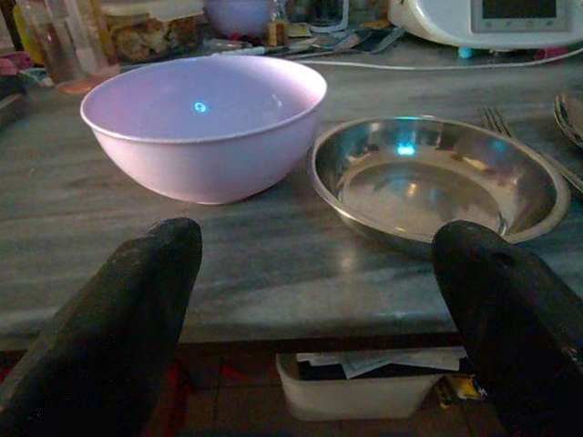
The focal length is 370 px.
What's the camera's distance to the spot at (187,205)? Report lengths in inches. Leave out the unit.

9.6

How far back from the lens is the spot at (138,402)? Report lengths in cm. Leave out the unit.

6.7

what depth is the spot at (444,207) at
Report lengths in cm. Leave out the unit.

23.1

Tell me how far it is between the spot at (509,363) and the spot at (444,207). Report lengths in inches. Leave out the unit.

6.8

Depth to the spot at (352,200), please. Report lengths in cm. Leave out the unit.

23.4

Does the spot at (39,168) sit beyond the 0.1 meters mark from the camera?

yes

